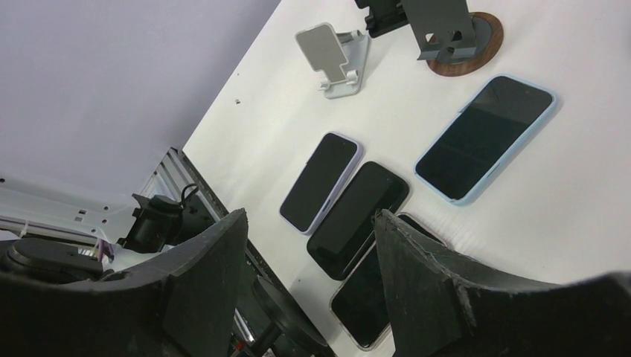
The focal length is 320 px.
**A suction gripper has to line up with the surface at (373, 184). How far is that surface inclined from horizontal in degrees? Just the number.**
1

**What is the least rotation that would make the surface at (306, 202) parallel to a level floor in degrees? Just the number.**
1

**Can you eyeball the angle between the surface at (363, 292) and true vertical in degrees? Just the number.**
89

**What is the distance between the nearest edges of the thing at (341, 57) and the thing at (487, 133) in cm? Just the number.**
16.5

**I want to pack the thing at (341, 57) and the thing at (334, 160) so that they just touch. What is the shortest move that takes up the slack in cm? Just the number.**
7.0

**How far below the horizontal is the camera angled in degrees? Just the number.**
48

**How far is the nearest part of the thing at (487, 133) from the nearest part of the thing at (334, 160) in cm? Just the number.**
8.5

